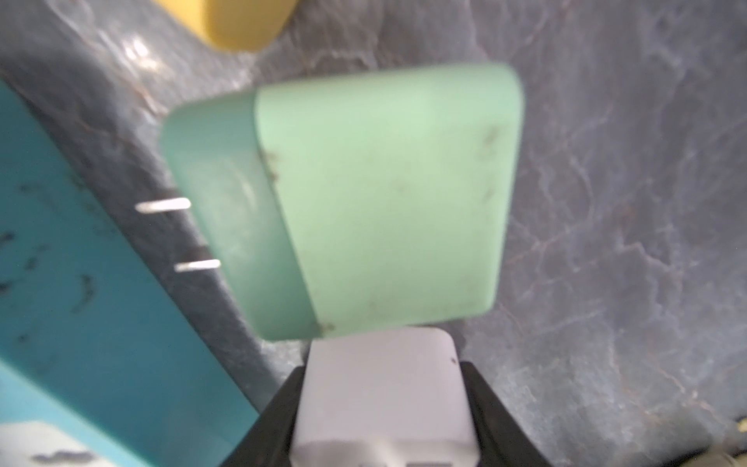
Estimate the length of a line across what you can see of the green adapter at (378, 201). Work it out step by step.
Actual span ≈ 4.4 cm
Opposite edges: (197, 220), (512, 188)
Span in the image = √((512 − 197)² + (220 − 188)²) = 317 px
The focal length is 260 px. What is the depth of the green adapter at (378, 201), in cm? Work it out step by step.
Distance = focal length × actual span ÷ span in the image = 260 × 4.4 ÷ 317 = 3.6 cm
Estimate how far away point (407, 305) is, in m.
0.045
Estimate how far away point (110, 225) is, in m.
0.066
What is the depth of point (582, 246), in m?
0.073
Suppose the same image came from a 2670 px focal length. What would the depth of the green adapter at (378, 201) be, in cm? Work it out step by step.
Distance = focal length × actual span ÷ span in the image = 2670 × 4.4 ÷ 317 = 37.1 cm
